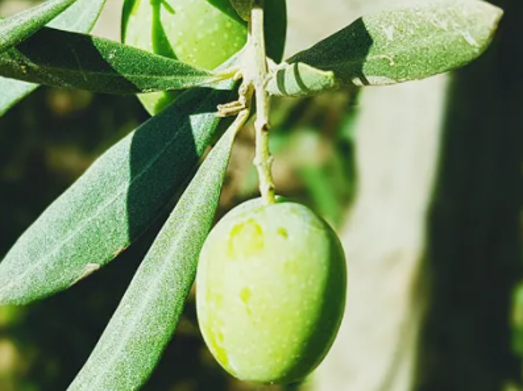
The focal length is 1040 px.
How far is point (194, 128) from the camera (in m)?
0.114
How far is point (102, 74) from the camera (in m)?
0.106
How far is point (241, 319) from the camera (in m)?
0.110
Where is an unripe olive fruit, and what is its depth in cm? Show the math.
Location: (194, 12)
Edges: (124, 9), (285, 15)
Apparent size = √((285 − 124)² + (15 − 9)²) = 161 px
Physical size ≈ 1.9 cm
Depth = focal length × physical size ÷ apparent size = 1040 × 1.9 ÷ 161 = 12.3 cm
